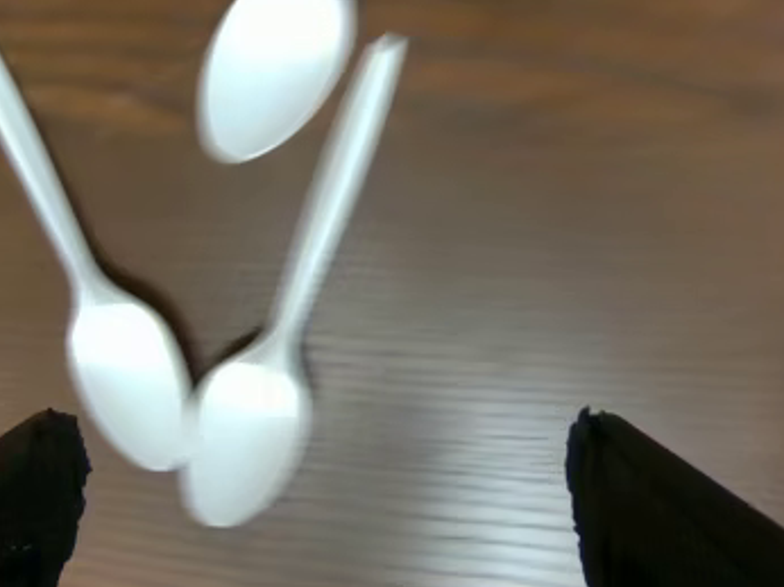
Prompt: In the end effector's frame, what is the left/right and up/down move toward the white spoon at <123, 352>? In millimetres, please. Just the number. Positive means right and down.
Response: (-64, 83)

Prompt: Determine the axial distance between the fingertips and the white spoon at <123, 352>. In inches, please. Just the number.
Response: 4.9

